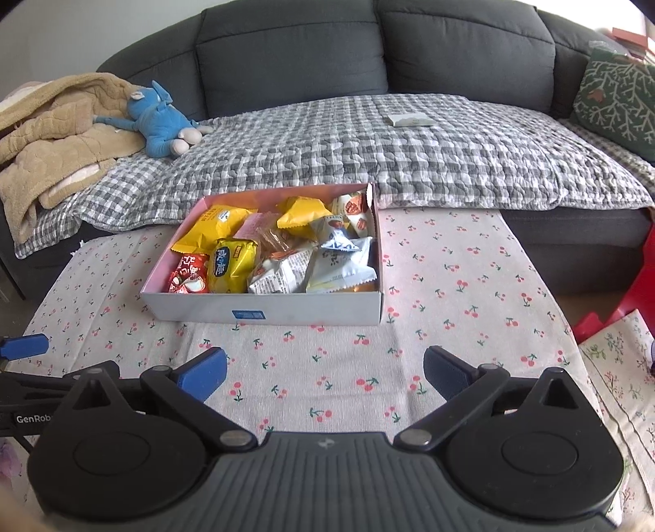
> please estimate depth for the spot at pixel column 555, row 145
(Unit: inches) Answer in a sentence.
The spot at pixel column 555, row 145 has a depth from the camera of 16.7 inches.
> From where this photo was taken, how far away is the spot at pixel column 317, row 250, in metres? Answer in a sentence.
Measured from the camera, the spot at pixel column 317, row 250 is 0.291 metres away.
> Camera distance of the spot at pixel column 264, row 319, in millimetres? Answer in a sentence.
The distance from the camera to the spot at pixel column 264, row 319 is 288 millimetres.
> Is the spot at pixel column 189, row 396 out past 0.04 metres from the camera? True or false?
True.
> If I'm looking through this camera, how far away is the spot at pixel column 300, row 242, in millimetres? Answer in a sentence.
The range from the camera to the spot at pixel column 300, row 242 is 329 millimetres.
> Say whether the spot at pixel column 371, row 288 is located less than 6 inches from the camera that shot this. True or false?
False.
